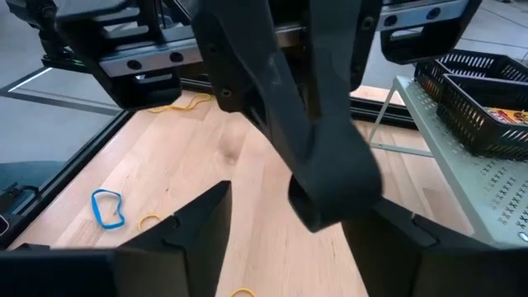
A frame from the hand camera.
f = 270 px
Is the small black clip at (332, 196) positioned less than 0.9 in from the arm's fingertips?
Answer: No
